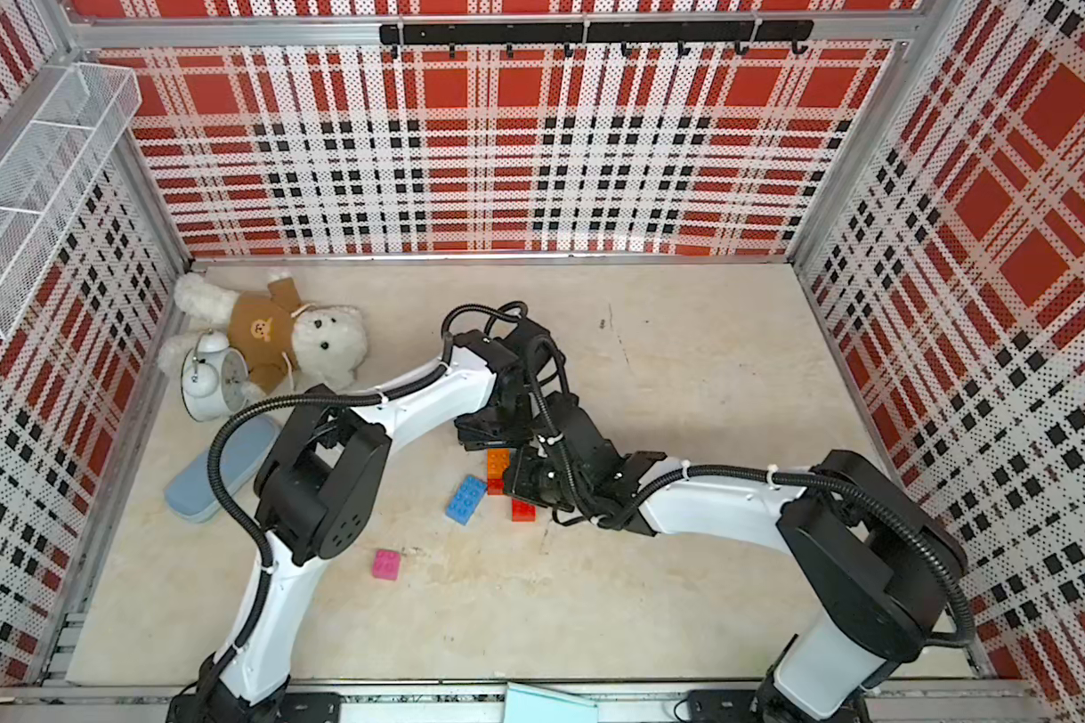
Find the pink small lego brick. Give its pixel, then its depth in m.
(385, 562), 0.862 m
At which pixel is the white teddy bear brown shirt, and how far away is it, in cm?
(285, 343), 102.7 cm
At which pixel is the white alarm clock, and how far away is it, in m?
(214, 382), 0.927 m
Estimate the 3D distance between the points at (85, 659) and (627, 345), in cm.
89.1
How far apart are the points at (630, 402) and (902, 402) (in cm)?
40.5
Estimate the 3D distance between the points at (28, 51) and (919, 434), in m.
1.352
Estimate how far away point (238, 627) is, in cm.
62.3
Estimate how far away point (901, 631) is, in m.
0.445
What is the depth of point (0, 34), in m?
0.806
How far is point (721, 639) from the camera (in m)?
0.823
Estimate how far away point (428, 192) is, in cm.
117.7
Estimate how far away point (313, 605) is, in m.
0.846
